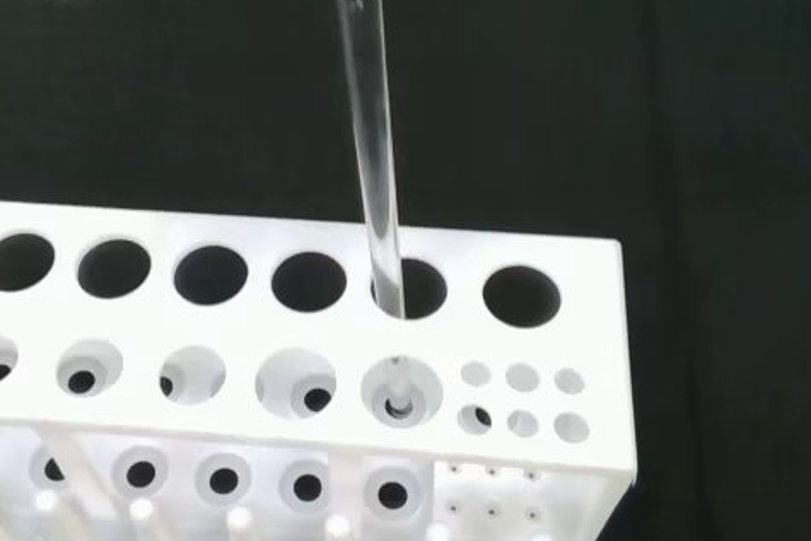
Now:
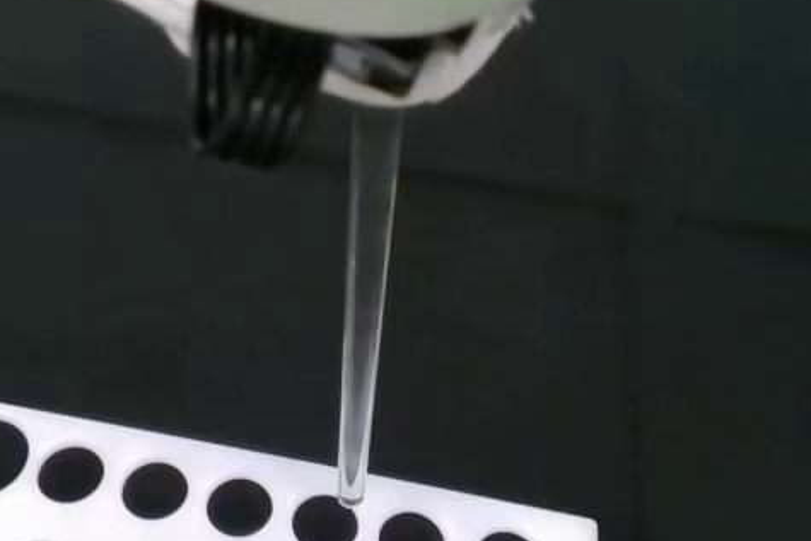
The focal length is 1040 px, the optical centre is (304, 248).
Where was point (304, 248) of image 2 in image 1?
[280, 14]
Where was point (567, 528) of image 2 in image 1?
[586, 251]
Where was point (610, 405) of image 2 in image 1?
[636, 137]
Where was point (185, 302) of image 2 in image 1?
[152, 88]
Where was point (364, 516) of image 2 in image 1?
[353, 268]
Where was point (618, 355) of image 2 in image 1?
[643, 83]
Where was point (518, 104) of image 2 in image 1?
out of view
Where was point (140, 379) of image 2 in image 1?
[112, 175]
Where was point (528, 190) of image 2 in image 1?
out of view
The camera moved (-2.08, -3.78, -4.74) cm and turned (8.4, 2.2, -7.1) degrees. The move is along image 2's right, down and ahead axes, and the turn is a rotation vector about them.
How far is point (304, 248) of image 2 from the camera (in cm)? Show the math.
In image 1: (280, 14)
Lens distortion: small
Corrected for the turn = (280, 14) rotated by (-8.4, -2.2, 7.1) degrees = (260, 166)
Parallax in y = 166 - 248 = -82 px
Pixels from centre = 166 - 248 = -82 px
Depth = (focal length * move down - pixels from centre * move ahead) / parallax = (1040 * (-3.78) - (-82) * (-4.74)) / (-82) = (-3931.2 - 388.68) / (-82) = -4319.88 / (-82) = 52.7 cm
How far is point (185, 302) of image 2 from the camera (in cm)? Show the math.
In image 1: (152, 88)
Lens distortion: small
Corrected for the turn = (152, 88) rotated by (-8.4, -2.2, 7.1) degrees = (125, 221)
Parallax in y = 221 - 302 = -81 px
Pixels from centre = 221 - 248 = -27 px
Depth = (focal length * move down - pixels from centre * move ahead) / parallax = (1040 * (-3.78) - (-27) * (-4.74)) / (-81) = (-3931.2 - 127.98) / (-81) = -4059.18 / (-81) = 50.1 cm
